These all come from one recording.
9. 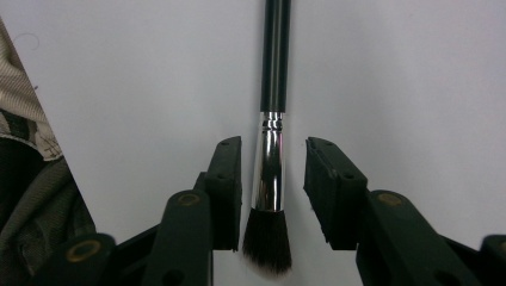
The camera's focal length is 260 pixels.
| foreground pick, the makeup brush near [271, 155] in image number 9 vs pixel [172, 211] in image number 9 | pixel [172, 211] in image number 9 |
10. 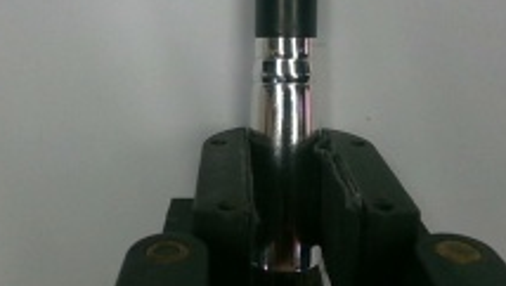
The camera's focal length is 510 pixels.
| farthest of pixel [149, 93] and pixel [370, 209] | pixel [149, 93] |
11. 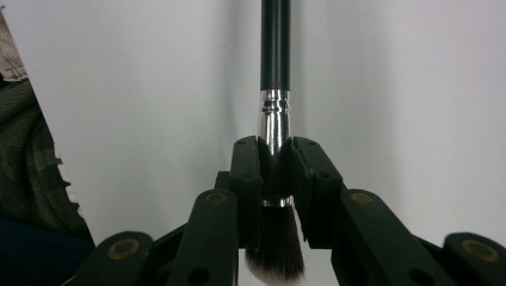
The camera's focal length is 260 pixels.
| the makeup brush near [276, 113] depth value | 9.1 centimeters |
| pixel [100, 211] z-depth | 15.4 centimeters |
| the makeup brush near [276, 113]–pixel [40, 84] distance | 13.1 centimeters |
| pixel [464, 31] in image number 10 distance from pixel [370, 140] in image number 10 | 2.9 centimeters |
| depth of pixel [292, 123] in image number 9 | 12.7 centimeters |
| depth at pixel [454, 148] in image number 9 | 12.7 centimeters |
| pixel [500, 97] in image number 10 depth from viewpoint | 10.7 centimeters |
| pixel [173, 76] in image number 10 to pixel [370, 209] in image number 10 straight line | 5.2 centimeters |
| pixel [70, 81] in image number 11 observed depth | 13.8 centimeters |
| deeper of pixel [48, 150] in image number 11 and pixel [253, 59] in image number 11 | pixel [48, 150] in image number 11 |
